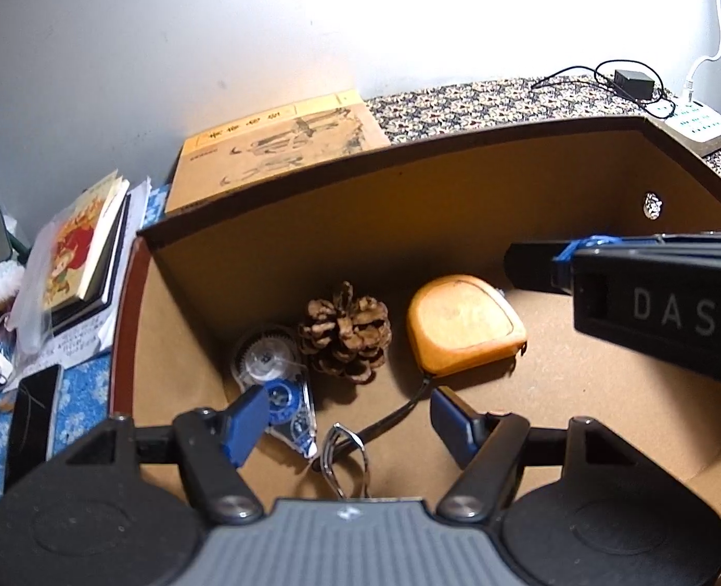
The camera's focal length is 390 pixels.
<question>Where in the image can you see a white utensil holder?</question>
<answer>white utensil holder not found</answer>
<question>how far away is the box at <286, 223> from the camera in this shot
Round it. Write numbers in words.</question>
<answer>seven inches</answer>
